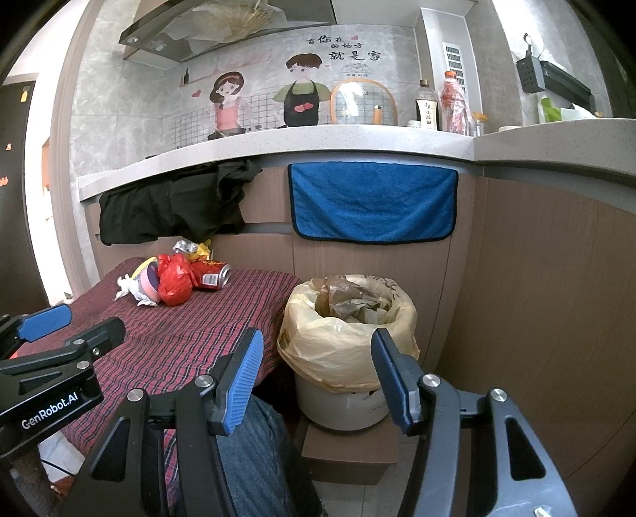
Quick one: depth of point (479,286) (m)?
Roughly 0.420 m.
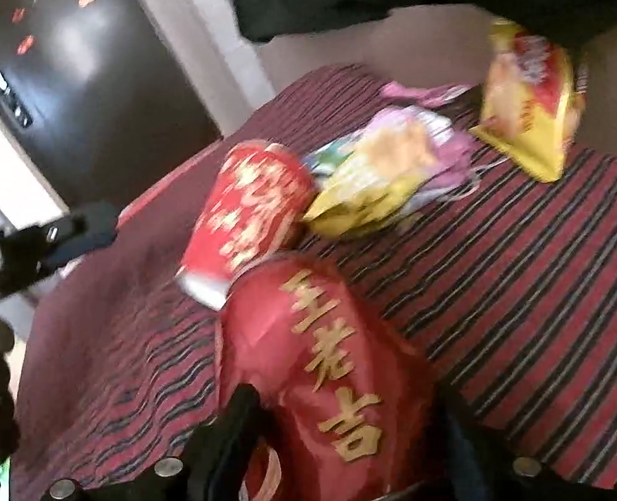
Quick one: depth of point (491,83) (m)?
Roughly 0.210 m.
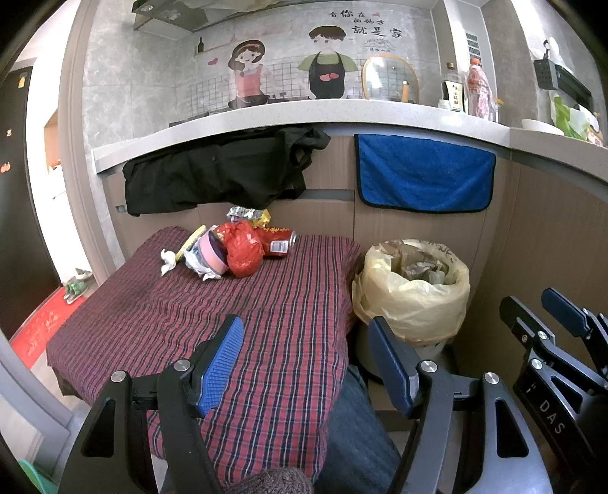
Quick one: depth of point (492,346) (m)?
Roughly 0.446 m.
